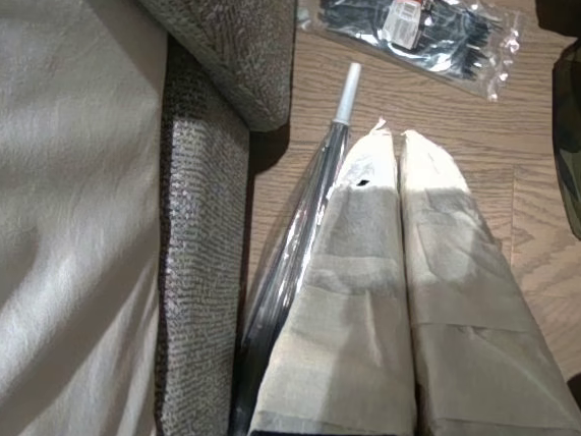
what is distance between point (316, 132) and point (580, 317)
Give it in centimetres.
Straight line: 33.2 cm.
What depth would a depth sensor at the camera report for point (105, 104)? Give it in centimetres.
Depth: 27.0 cm.
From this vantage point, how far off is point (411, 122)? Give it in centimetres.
It's 68.8 cm away.
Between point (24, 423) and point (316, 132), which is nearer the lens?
The closer one is point (24, 423).
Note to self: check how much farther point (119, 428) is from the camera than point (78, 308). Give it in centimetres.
I'd say 4.7 cm.
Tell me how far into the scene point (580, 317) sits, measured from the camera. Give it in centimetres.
65.2 cm, roughly.
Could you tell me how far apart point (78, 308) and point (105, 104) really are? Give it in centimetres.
It comes to 8.3 cm.
